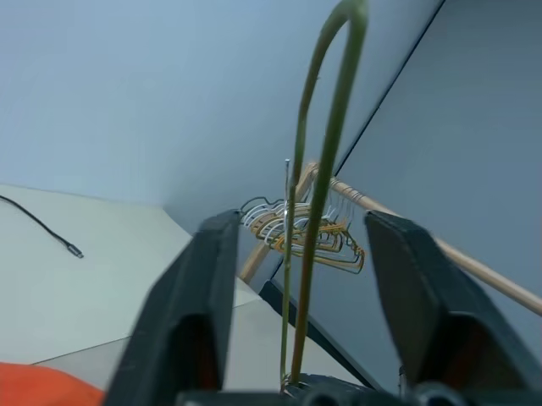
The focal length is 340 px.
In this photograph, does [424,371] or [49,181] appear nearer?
[424,371]

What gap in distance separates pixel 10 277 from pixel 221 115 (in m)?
0.589

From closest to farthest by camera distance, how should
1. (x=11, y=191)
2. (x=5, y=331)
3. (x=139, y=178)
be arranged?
1. (x=5, y=331)
2. (x=11, y=191)
3. (x=139, y=178)

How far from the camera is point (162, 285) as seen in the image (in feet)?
0.231

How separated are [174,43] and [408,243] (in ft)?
2.304

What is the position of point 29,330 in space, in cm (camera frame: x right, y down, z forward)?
(-24.8, 12.8, 33.7)

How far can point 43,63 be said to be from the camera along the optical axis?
514 mm

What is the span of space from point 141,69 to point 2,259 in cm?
40.7

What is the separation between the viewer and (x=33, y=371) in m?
0.257

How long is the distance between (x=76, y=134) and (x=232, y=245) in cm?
64.7

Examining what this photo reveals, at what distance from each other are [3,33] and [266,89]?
1.954ft

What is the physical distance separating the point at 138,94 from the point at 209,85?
0.177m

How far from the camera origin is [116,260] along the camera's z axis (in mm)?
552

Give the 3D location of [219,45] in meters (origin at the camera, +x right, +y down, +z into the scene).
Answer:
(-0.115, -0.358, 0.736)

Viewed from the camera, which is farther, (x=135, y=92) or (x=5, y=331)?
(x=135, y=92)

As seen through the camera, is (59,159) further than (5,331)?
Yes

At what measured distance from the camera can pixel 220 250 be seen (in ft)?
0.246

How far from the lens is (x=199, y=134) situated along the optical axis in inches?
32.75

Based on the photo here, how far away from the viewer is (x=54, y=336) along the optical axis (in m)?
0.347

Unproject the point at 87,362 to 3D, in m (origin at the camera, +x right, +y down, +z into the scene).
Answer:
(-0.190, 0.162, 0.340)

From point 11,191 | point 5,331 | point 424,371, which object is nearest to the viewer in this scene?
point 424,371

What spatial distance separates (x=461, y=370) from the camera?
0.071 meters

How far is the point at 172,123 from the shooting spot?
755 mm
